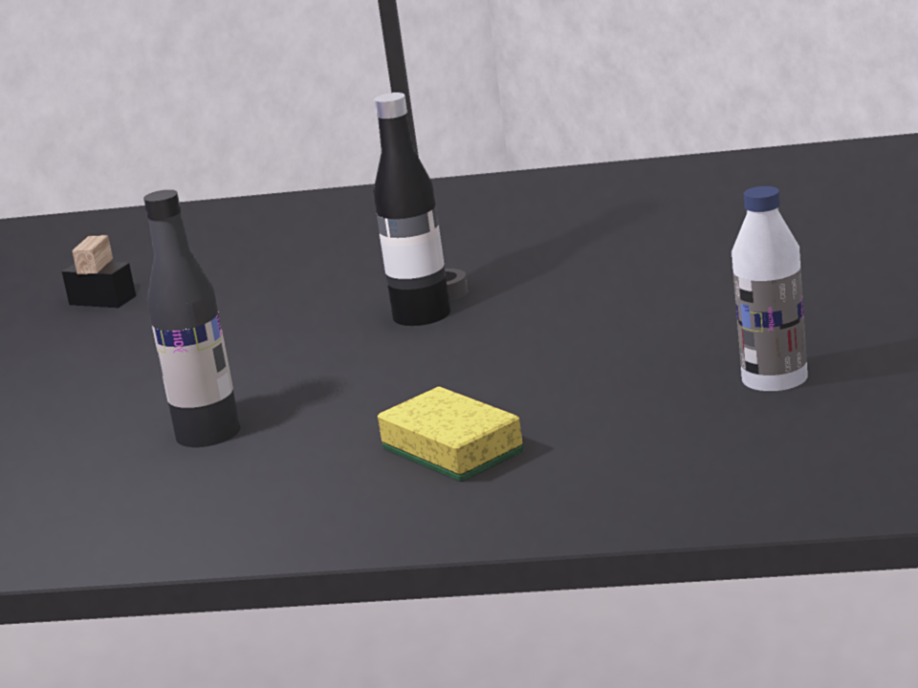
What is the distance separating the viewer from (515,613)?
3.118 metres

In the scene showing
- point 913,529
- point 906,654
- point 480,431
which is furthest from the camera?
point 906,654

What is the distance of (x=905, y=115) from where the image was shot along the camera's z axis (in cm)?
400.1

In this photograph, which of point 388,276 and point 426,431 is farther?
point 388,276

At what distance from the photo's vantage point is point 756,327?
1656 millimetres

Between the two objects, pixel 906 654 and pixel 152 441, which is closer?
pixel 152 441

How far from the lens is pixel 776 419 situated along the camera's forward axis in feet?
5.319

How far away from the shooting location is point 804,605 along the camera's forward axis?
3027mm

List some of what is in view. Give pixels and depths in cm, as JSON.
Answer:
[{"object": "bottle", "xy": [187, 332], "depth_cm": 168.0}, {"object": "block", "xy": [92, 254], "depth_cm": 207.3}]

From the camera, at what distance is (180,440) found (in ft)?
5.681

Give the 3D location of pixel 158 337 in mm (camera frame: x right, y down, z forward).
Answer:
(-267, -6, 1693)

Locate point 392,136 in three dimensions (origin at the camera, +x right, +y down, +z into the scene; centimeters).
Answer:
(-6.5, -20.3, 186.5)

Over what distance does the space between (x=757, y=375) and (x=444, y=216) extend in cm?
64.9

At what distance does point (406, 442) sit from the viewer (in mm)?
1635

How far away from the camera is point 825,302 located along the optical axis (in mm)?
1844

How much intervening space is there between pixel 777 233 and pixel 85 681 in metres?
1.827

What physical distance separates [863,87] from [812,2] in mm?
214

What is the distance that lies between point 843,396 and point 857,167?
0.620 meters
